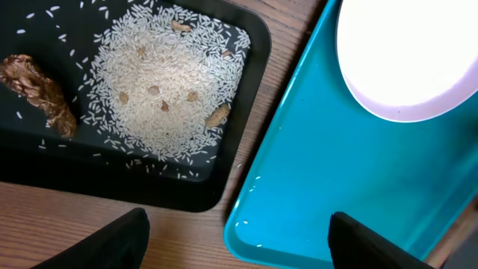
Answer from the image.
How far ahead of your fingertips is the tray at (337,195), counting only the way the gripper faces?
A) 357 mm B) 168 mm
B)
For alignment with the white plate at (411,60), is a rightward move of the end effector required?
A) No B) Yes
B)
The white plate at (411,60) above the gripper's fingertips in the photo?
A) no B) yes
B)
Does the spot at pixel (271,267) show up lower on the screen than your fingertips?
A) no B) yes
B)
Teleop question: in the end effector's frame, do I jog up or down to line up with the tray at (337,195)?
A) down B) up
A)
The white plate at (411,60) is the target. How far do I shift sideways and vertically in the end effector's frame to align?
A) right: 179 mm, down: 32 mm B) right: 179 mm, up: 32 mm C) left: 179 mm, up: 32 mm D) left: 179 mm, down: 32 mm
B)
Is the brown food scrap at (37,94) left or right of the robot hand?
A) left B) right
A)
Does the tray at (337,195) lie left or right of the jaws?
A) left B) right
B)
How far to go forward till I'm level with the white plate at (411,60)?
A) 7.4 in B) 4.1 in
A)
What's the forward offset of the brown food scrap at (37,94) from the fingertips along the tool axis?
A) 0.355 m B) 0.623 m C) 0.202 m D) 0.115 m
D)
